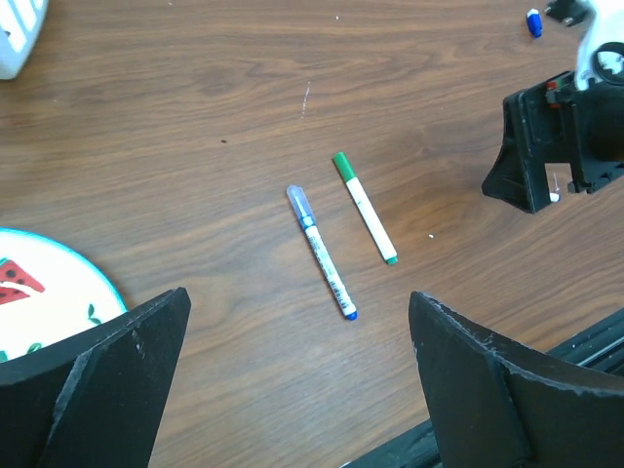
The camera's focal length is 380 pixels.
sideways offset the white basket at pixel (24, 26) vs gripper
Report lengths in mm. Count right as positive. -> -217
sideways offset the watermelon-patterned plate at pixel (55, 294) vs gripper
Report lengths in mm. Count right as positive. -> -184
how far in front of the tool tip is the watermelon-patterned plate at pixel (55, 294), along the approach
Report lengths in mm. -> 72
fingertips—the translucent blue cap at pixel (297, 199) distance, in mm? -> 214
